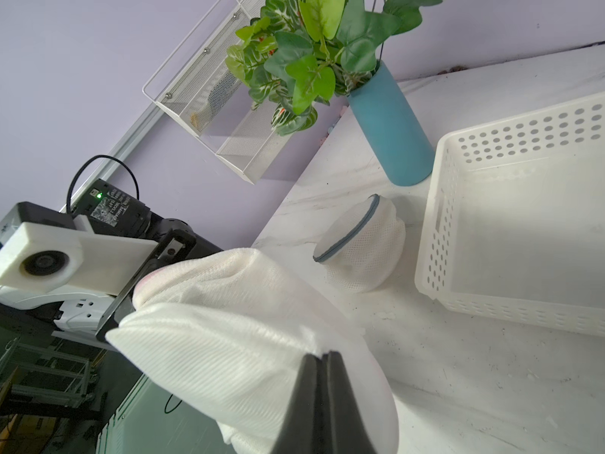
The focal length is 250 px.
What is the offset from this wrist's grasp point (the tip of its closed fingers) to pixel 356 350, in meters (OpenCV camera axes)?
(0.016, 0.000, 0.012)

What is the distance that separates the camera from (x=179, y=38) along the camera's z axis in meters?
0.621

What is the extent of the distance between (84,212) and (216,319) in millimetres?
221

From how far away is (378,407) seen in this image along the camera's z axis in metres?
0.103

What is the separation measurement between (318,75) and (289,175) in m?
0.587

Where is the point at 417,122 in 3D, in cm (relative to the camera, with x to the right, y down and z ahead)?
(20.4, -17.1, 43.1)

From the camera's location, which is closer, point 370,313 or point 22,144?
point 370,313

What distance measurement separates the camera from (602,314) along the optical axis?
195 mm

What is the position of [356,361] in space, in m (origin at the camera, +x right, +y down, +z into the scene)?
(0.023, 0.052, 0.105)

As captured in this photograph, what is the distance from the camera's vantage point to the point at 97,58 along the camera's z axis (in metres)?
0.567

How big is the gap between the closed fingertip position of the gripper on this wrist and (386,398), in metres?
0.039

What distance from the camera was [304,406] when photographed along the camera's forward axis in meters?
0.069

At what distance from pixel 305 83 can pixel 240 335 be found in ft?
0.851

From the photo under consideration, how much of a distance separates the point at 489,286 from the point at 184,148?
0.723 m

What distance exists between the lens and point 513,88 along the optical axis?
1.462ft

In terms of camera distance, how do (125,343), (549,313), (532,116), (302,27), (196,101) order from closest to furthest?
(125,343)
(549,313)
(302,27)
(532,116)
(196,101)

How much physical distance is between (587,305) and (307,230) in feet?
1.651

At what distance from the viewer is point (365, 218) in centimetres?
39.6

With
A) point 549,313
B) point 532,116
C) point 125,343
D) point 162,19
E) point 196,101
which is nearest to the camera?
point 125,343

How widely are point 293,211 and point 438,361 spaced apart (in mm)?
512

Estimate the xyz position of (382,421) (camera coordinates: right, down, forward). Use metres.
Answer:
(0.032, 0.073, 0.102)

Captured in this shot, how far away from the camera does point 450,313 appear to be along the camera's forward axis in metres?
0.342

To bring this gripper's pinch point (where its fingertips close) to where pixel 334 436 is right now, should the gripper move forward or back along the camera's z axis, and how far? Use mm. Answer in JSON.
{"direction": "back", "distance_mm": 36}

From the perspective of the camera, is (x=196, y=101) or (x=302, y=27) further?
(x=196, y=101)

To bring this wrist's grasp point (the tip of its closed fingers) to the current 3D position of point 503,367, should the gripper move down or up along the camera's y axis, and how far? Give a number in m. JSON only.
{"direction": "down", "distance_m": 0.102}

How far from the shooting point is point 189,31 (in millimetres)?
626

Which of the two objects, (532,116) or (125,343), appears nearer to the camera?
(125,343)
